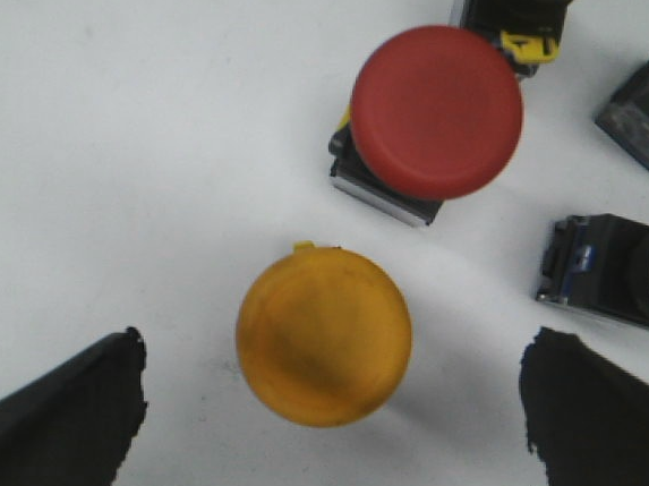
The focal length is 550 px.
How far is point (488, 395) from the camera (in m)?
0.19
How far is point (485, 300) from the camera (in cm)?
19.5
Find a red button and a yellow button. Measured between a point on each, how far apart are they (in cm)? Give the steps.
Red button: at (436, 96), depth ≈ 12.1 cm
Yellow button: at (323, 324), depth ≈ 11.8 cm
Offset across the image ≈ 5.5 cm
Depth offset = 12.1 - 11.8 = 0.3 cm
Distance = √(offset across the image² + depth offset²) = √(5.5² + 0.3²) = 5.5 cm
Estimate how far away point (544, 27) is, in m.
0.16
